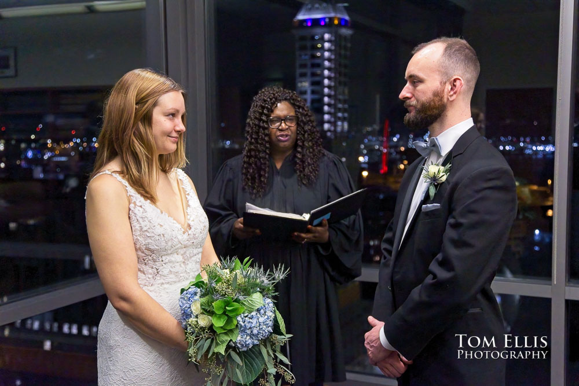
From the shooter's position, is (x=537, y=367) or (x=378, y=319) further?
(x=537, y=367)

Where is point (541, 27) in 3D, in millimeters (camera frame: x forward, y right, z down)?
(3268, 1504, -990)

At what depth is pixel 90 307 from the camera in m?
3.30

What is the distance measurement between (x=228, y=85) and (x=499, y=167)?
264cm

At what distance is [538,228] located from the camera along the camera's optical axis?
3.32m

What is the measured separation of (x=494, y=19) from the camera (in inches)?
133

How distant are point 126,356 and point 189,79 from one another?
95.4 inches

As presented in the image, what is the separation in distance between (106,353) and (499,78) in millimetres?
2761

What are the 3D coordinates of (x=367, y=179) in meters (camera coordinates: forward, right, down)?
(3.83, 0.55, -0.10)

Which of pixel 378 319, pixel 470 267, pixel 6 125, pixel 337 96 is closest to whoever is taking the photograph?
pixel 470 267

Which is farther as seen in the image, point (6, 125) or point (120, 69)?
point (120, 69)

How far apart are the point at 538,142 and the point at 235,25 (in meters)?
2.20

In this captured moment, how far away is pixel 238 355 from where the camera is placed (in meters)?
1.73

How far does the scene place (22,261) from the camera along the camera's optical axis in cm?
276

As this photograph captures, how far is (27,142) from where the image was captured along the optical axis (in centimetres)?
279

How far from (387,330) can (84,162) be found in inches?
85.9

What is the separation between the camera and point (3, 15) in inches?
103

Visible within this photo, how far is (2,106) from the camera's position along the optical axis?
259cm

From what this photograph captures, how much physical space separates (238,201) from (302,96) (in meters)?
1.29

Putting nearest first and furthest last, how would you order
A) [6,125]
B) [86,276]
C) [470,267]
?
[470,267] < [6,125] < [86,276]

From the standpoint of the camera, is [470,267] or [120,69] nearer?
[470,267]

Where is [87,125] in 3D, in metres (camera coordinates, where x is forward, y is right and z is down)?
(3.28, -1.21, -0.40)

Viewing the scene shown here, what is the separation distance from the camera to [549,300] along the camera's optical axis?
3260 mm
